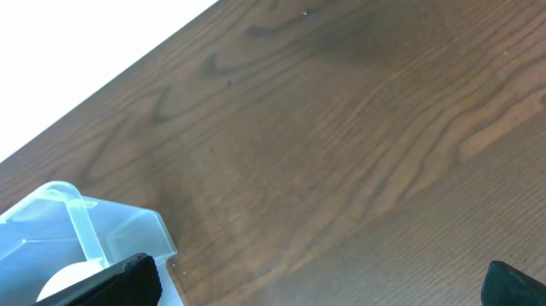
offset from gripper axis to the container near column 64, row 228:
Left by 27.0 centimeters, down by 14.2 centimeters
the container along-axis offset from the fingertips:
22.4 centimeters
